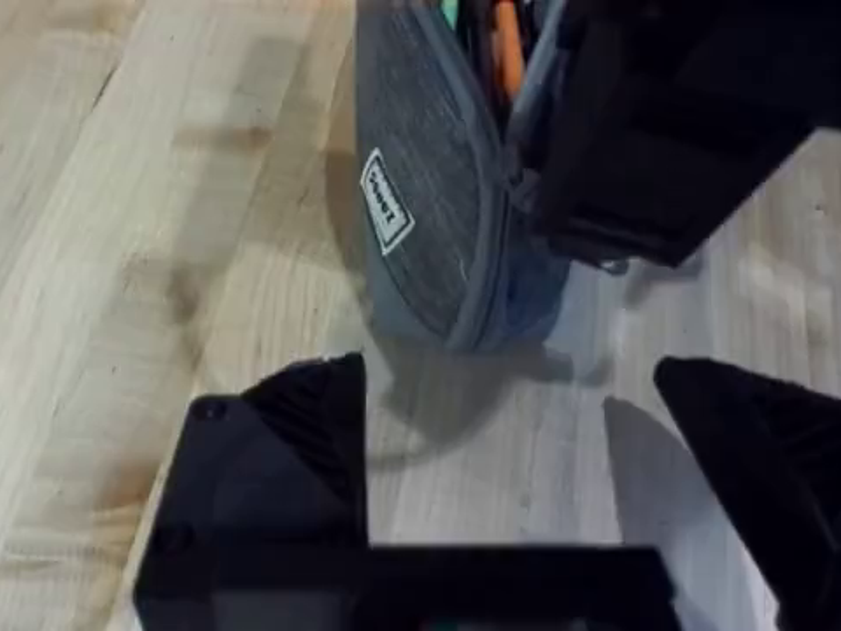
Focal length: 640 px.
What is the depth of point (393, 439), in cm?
24.8
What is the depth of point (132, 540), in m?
0.233
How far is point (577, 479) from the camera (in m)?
0.243
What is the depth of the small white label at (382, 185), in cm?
25.2
